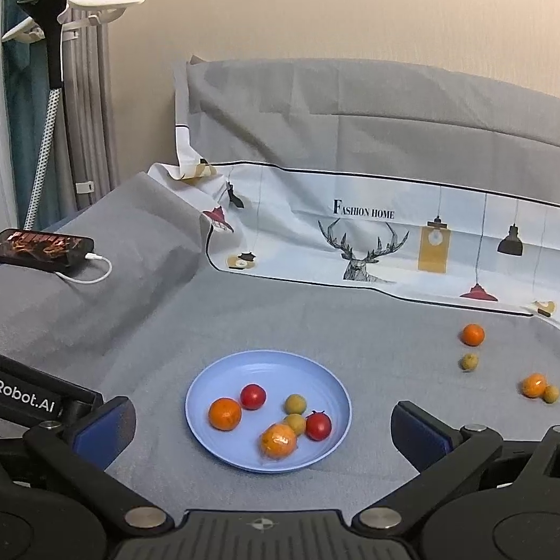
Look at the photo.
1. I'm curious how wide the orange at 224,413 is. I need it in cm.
About 3.8 centimeters, judging by the image.
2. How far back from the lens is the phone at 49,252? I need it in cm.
46.2 centimeters, roughly.
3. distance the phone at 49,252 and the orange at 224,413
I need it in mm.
303 millimeters
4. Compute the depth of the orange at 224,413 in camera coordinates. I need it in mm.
436 millimeters or so.
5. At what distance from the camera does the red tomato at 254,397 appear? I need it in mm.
The red tomato at 254,397 sits about 468 millimeters away.
